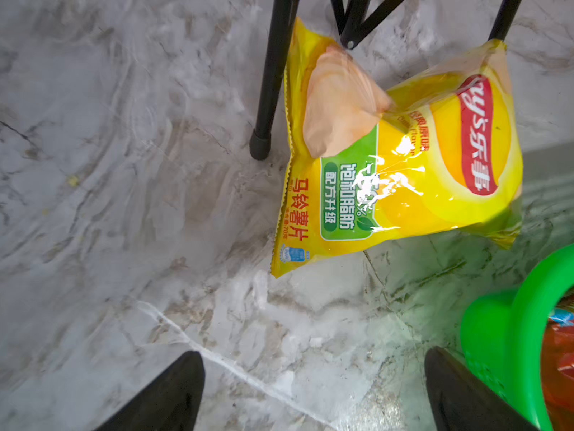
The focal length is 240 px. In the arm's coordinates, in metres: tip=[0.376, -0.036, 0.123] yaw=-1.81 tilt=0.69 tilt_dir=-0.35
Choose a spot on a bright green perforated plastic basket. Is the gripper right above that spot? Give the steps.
Bright green perforated plastic basket: pixel (505, 343)
Going straight down, the gripper lands at: (301, 318)
Offset right in the picture ~ 0.100 m
Offset up in the picture ~ 0.000 m
Picture right, in the arm's axes = (cos(yaw), sin(yaw)) = (cos(-1.81), sin(-1.81)) = (-0.237, -0.972)
Picture up, in the arm's axes = (-sin(yaw), cos(yaw)) = (0.972, -0.237)
Move = offset right * picture right + offset up * picture up = 0.100 * (-0.237, -0.972) + 0.000 * (0.972, -0.237) = (-0.024, -0.097) m
Goal = tip + move = (0.376, -0.036) + (-0.024, -0.097) = (0.352, -0.133) m
Distance to move = sqrt((-0.024)**2 + (-0.097)**2) = 0.100 m
Lined up (within 0.02 m)? 0.100 >= 0.02, so no
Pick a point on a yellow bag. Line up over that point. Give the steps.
Yellow bag: pixel (431, 175)
Going straight down, the gripper lands at: (301, 318)
Offset right in the picture ~ 0.070 m
Offset up in the picture ~ 0.084 m
Picture right, in the arm's axes = (cos(yaw), sin(yaw)) = (cos(-1.81), sin(-1.81)) = (-0.237, -0.972)
Picture up, in the arm's axes = (-sin(yaw), cos(yaw)) = (0.972, -0.237)
Move = offset right * picture right + offset up * picture up = 0.070 * (-0.237, -0.972) + 0.084 * (0.972, -0.237) = (0.065, -0.088) m
Goal = tip + move = (0.376, -0.036) + (0.065, -0.088) = (0.441, -0.124) m
Distance to move = sqrt(0.065**2 + (-0.088)**2) = 0.109 m
Lined up already (within 0.02 m)? 0.109 >= 0.02, so no
